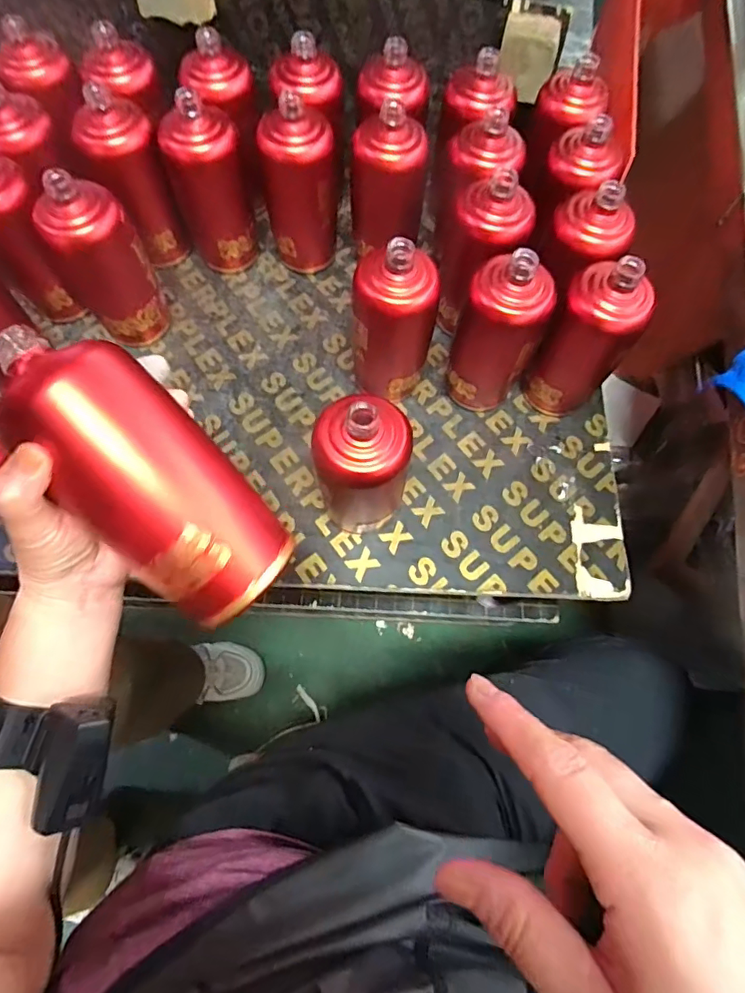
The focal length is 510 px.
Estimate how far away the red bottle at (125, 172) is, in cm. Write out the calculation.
Opposite edges: (82, 85), (186, 255)
True span ≈ 22.8 cm
Apparent span = sqrt((186 - 82)^2 + (255 - 85)^2) = 199 px
Depth = focal length * true span / apparent span = 510 * 22.8 / 199 = 58.4 cm
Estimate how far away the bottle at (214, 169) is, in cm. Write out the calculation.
Opposite edges: (182, 86), (237, 273)
True span ≈ 22.5 cm
Apparent span = sqrt((237 - 182)^2 + (273 - 86)^2) = 195 px
Depth = focal length * true span / apparent span = 510 * 22.5 / 195 = 58.8 cm
